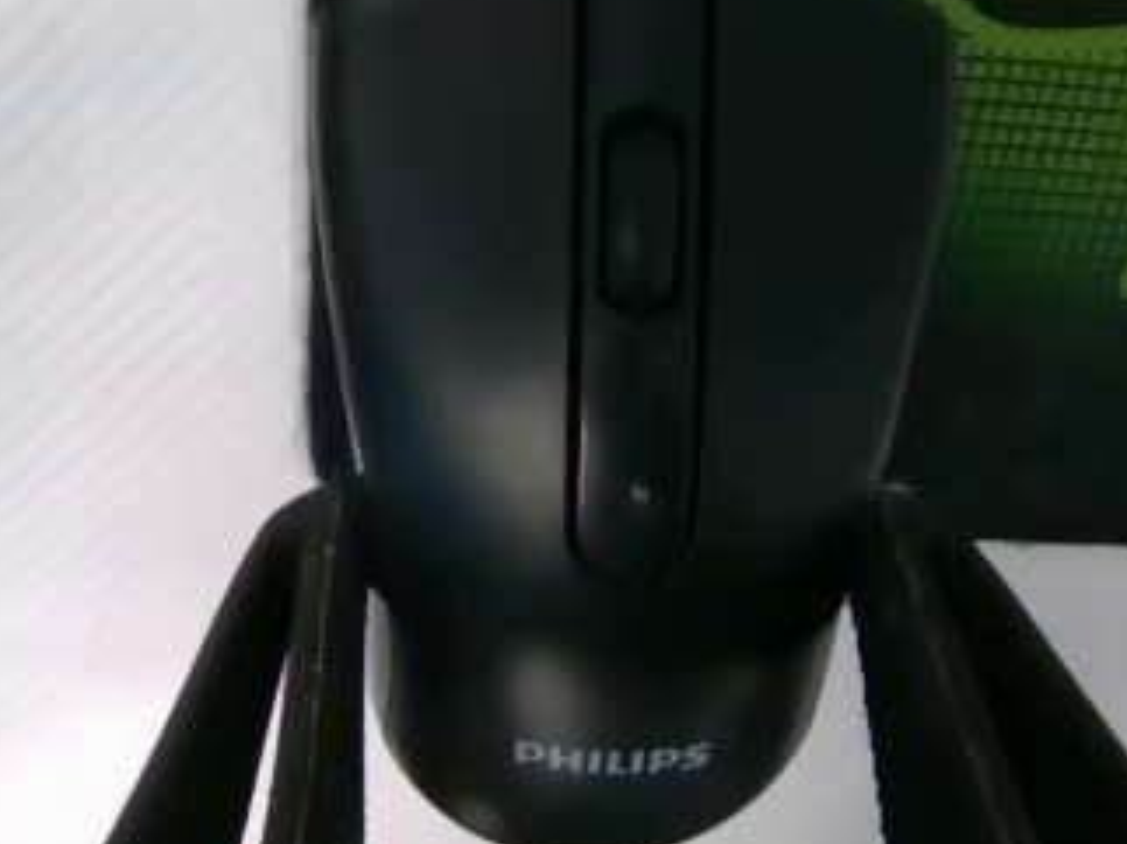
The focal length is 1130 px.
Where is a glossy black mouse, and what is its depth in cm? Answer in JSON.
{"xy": [603, 295], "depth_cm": 9.7}
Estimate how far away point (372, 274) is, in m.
0.10
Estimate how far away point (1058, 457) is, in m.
0.23
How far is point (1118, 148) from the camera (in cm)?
20.6
